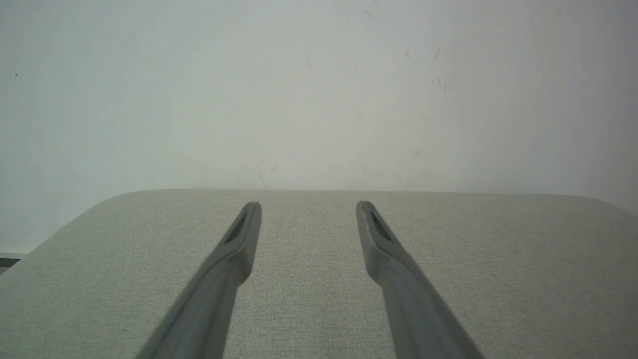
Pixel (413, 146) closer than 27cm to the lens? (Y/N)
N.

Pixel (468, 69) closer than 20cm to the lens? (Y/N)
N.

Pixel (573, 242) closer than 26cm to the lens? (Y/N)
N.

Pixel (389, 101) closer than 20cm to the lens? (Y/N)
N.

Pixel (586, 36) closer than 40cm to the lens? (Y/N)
N.

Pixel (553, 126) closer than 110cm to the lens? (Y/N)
Y.

